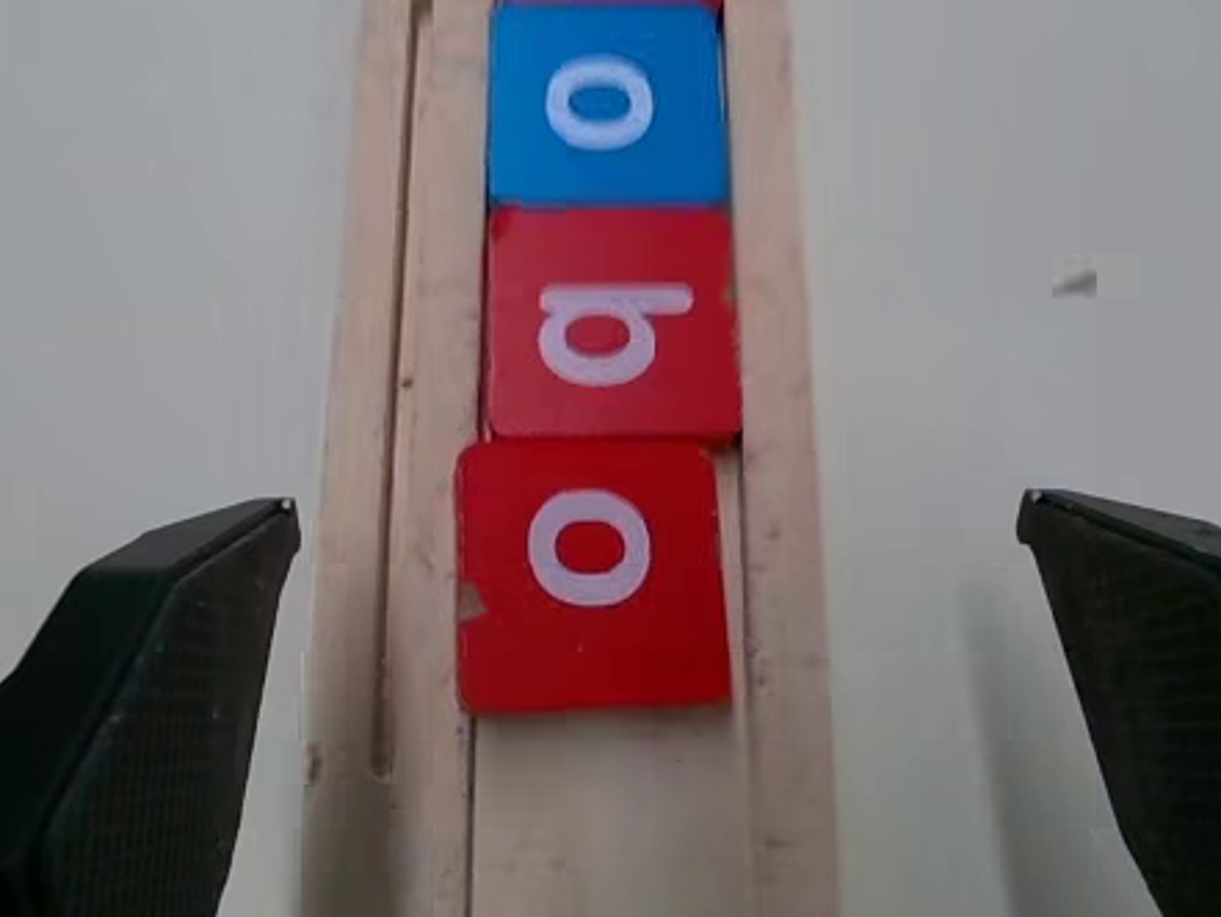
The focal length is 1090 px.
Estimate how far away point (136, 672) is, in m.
0.068
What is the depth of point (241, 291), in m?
0.145
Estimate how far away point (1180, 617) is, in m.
0.079
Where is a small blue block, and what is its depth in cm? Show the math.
Location: (606, 111)
Endpoints: (490, 104), (722, 104)
Size in the image = 722 - 490 = 232 px
Physical size ≈ 3.0 cm
Depth = focal length * physical size / size in the image = 1090 * 3.0 / 232 = 14.1 cm
